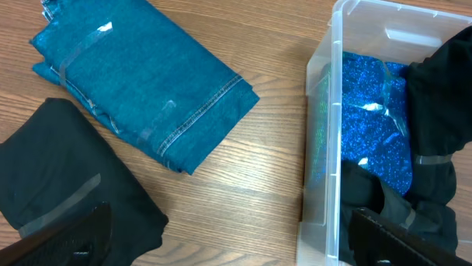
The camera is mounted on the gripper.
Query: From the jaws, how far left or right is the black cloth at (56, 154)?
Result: Left by 0.227 m
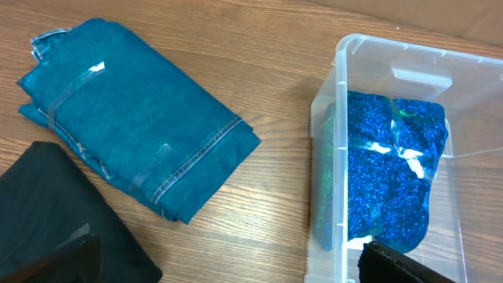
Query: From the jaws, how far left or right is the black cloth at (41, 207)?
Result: Left by 0.229 m
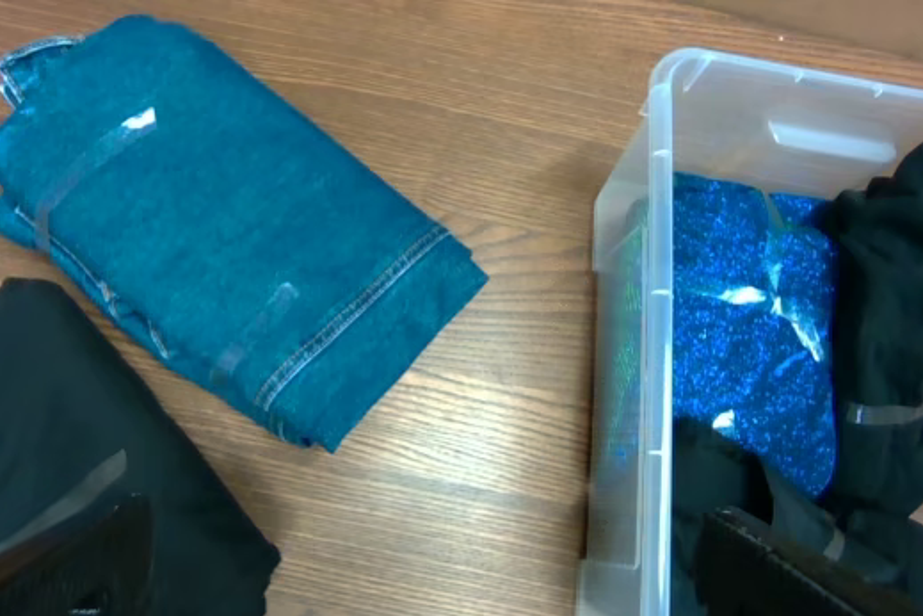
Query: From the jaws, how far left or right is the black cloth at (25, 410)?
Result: Left by 0.228 m
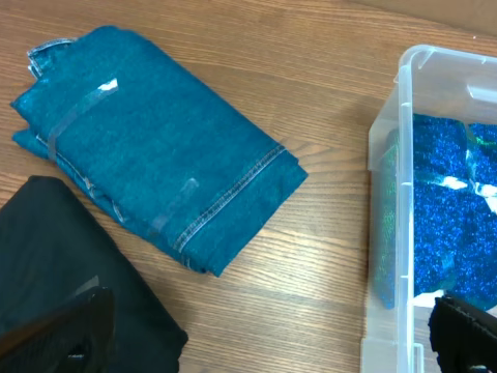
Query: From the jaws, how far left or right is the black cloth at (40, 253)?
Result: Left by 0.230 m
